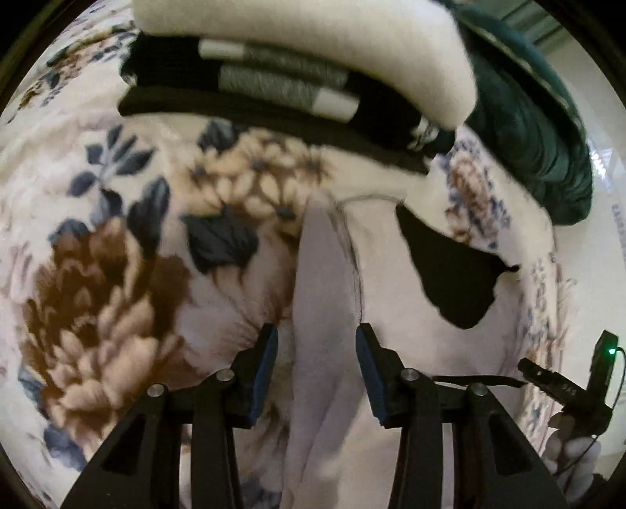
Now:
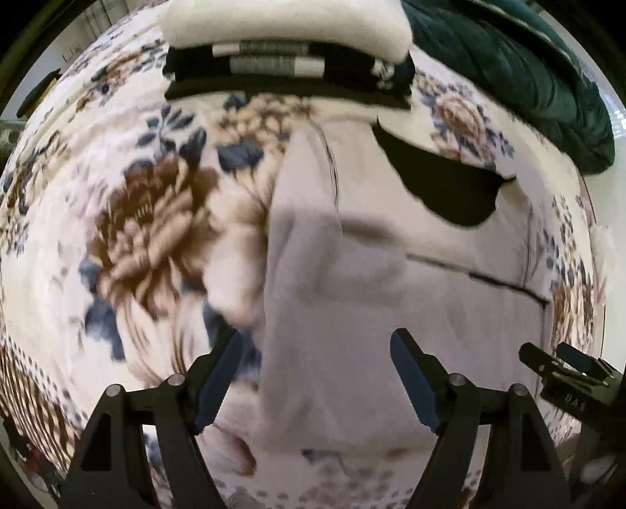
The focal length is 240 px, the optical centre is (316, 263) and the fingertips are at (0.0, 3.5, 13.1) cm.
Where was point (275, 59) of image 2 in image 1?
[291, 83]
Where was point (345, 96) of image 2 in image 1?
[363, 150]
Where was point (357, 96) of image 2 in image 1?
[377, 153]
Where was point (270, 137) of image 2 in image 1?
[267, 211]
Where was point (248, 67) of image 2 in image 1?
[247, 85]
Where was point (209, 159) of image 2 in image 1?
[173, 241]
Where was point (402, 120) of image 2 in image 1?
[421, 191]
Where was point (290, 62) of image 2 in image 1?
[312, 92]
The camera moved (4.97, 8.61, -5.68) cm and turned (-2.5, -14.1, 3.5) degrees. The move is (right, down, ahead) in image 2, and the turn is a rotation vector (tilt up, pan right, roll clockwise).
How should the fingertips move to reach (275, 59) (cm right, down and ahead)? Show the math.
In image 1: (291, 83)
Lens distortion: too large to triangulate
Depth ≈ 18.4 cm
Right of the camera ≈ -4.3 cm
Down from the camera ≈ -21.7 cm
Offset = (right, down, depth) − fingertips = (-4.3, -21.7, 18.4) − (0.0, 3.5, 13.1) = (-4.3, -25.2, 5.3) cm
Between the fingers? no
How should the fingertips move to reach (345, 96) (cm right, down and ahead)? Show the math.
In image 1: (363, 150)
Lens distortion: noticeable, but triangulation still works here
Without the rotation = (363, 150) rotated by (2.5, 14.1, -3.5) degrees = (422, 122)
Shift in x = 422 − 345 = 77 px
Pixels from centre = 422 − 316 = 106 px
Depth = (focal length × move right − pixels from centre × move ahead) / shift = (240 × 4.97 − 106 × (-5.68)) / 77 = (1192.8 − (-602.08)) / 77 = 1794.88 / 77 = 23.3 cm
Right of the camera ≈ 3.4 cm
Down from the camera ≈ -19.8 cm
Offset = (right, down, depth) − fingertips = (3.4, -19.8, 23.3) − (0.0, 3.5, 13.1) = (3.4, -23.3, 10.2) cm
Between the fingers? no
